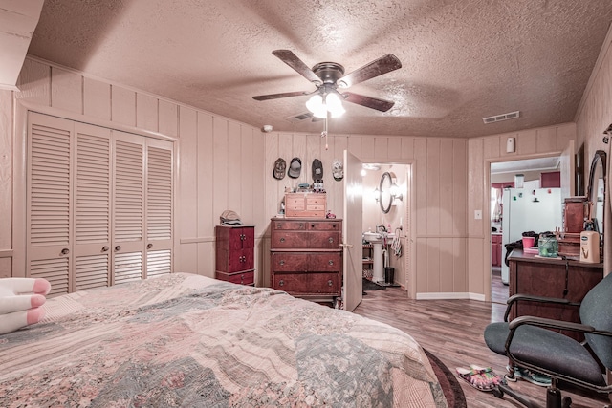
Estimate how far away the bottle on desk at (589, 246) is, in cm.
218.4
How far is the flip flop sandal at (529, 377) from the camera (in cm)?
224.8
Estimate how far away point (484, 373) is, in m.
2.262
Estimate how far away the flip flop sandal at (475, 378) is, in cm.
219.9
